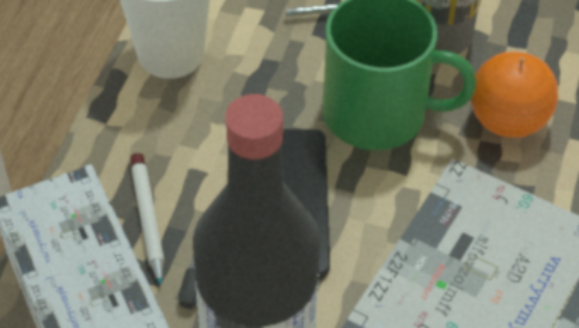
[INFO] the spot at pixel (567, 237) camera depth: 96.8 cm
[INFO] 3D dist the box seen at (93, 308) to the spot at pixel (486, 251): 31.0 cm
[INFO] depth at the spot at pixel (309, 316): 76.9 cm
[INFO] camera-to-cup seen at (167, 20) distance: 99.5 cm
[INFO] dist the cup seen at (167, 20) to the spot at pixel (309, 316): 32.7 cm
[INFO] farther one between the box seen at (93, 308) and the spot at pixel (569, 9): The spot at pixel (569, 9)
